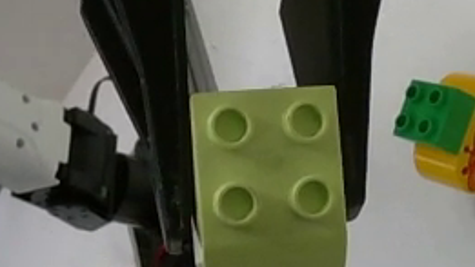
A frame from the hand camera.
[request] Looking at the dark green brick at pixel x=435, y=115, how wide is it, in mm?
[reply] Around 35 mm, I'd say.
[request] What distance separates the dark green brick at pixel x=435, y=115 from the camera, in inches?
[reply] Approximately 14.2 in.
